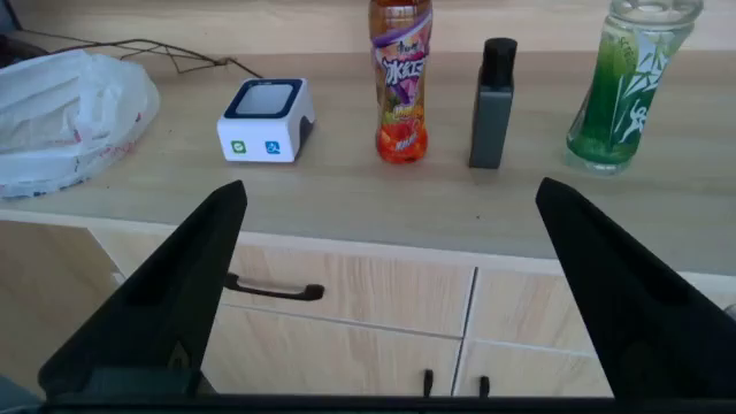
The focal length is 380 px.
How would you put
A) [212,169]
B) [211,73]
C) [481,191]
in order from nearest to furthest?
[481,191], [212,169], [211,73]

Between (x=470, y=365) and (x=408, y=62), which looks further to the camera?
(x=470, y=365)

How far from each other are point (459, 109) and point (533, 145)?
0.127m

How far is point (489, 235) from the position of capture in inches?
15.11

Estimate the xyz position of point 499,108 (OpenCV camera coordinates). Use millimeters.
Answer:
(134, -100, 380)

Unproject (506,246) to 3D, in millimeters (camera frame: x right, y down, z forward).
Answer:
(138, 39, 371)

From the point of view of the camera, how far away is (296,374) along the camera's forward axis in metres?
0.675

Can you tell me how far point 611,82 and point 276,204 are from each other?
1.205 ft

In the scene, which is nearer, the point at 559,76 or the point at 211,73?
the point at 559,76

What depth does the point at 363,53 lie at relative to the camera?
0.761m

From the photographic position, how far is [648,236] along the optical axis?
14.41 inches

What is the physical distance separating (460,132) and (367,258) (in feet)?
0.791

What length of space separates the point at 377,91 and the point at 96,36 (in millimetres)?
822

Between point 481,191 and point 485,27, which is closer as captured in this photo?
point 481,191

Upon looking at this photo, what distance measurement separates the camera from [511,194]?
0.420 m

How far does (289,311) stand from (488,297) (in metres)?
0.256

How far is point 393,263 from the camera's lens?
0.382 meters

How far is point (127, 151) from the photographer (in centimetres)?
55.3

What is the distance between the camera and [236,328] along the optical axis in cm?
58.0

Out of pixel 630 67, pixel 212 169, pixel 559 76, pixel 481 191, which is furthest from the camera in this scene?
pixel 559 76

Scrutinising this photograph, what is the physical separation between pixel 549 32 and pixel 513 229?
18.90 inches

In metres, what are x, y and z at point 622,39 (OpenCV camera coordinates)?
(0.222, -0.146, 0.323)

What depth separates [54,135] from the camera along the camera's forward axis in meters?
0.615
